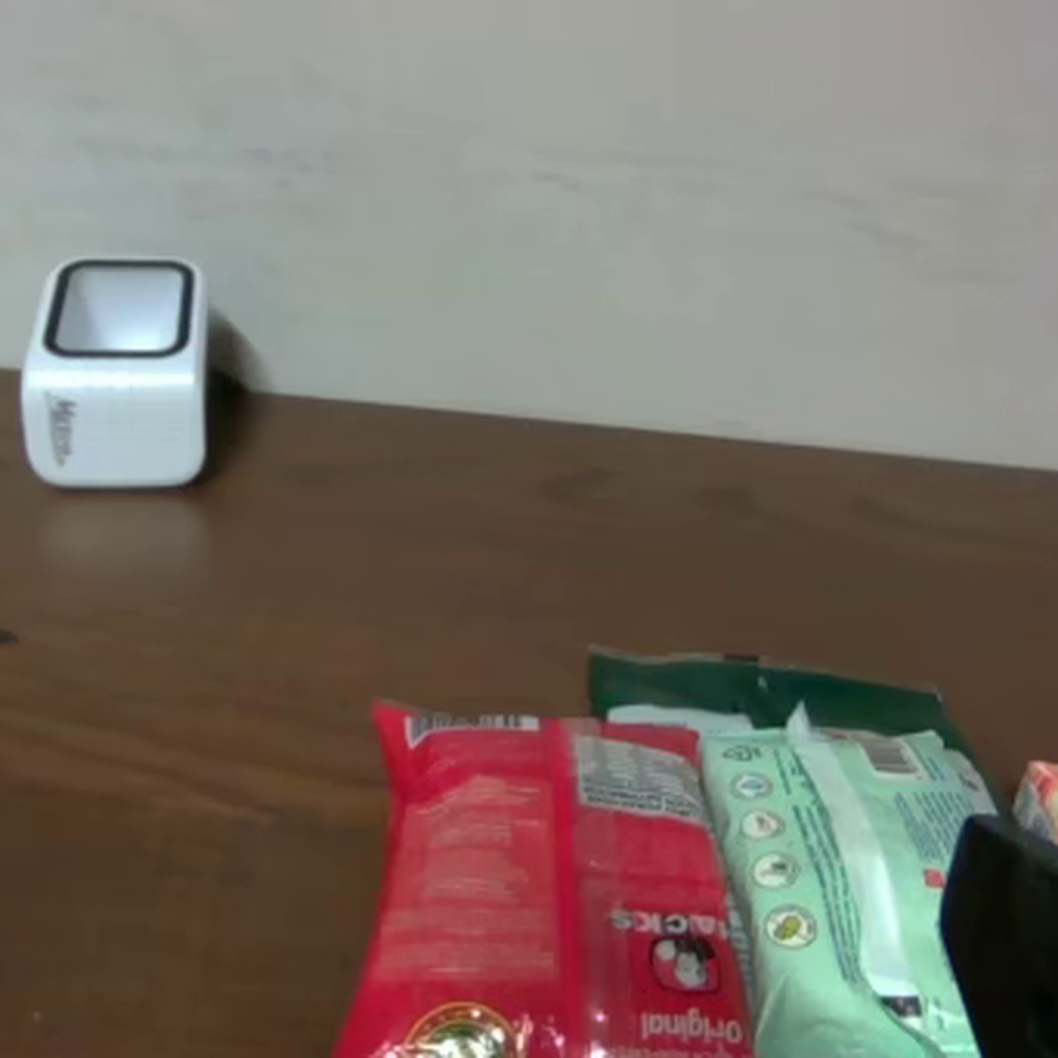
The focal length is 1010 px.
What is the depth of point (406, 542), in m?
0.48
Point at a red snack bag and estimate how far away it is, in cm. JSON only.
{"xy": [549, 1003], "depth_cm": 23.4}
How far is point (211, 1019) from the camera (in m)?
0.27
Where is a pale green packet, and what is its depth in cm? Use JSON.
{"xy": [846, 805], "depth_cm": 29.3}
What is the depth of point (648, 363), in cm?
59.1
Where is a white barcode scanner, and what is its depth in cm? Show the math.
Location: (116, 369)
Opposite edges: (23, 374), (205, 374)
Size in the image = 205 - 23 = 182 px
Physical size ≈ 8.6 cm
Distance from the camera = focal length × physical size / size in the image = 1010 × 8.6 / 182 = 47.7 cm
